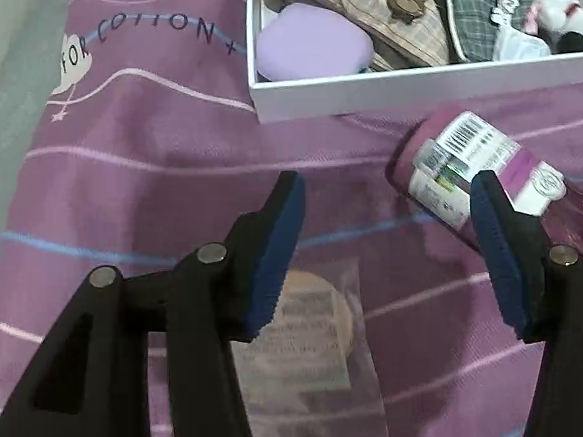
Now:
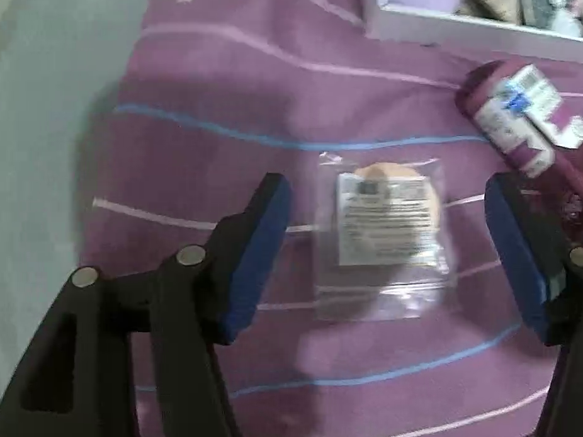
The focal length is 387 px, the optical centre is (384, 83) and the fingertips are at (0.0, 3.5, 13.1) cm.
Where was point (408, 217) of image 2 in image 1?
[312, 337]
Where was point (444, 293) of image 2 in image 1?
[372, 421]
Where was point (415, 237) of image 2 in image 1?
[324, 360]
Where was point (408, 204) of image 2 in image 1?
[310, 322]
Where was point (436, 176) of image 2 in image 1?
[346, 283]
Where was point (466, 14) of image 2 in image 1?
[377, 67]
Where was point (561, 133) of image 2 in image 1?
[520, 195]
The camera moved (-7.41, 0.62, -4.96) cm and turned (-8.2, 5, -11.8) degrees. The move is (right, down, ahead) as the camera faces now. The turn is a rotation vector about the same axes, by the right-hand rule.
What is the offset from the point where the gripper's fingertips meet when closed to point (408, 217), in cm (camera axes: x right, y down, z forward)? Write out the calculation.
In image 1: (312, 337)
Lens distortion: too large to triangulate
Depth by eye ≈ 20.0 cm
Right of the camera ≈ 1.3 cm
Down from the camera ≈ 7.2 cm
From the fingertips = (right, down, depth) - fingertips = (1.3, 7.2, 20.0) - (0.0, 3.5, 13.1) = (1.3, 3.7, 6.9) cm
If I closed now, would that point be between the fingertips? no
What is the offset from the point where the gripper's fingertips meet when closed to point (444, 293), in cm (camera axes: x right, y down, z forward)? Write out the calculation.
In image 1: (372, 421)
Lens distortion: too large to triangulate
Depth by eye ≈ 18.2 cm
Right of the camera ≈ 3.2 cm
Down from the camera ≈ 11.1 cm
From the fingertips = (right, down, depth) - fingertips = (3.2, 11.1, 18.2) - (0.0, 3.5, 13.1) = (3.2, 7.6, 5.1) cm
If I closed now, would that point be between the fingertips? no
